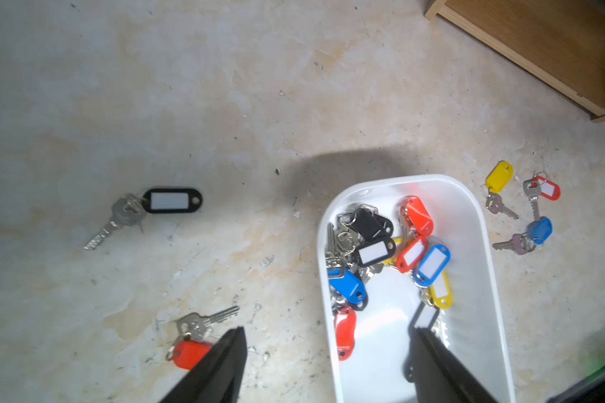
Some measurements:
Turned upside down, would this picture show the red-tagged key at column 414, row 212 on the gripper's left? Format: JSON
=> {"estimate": "yes"}
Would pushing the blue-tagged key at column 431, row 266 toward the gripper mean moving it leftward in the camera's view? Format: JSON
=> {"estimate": "yes"}
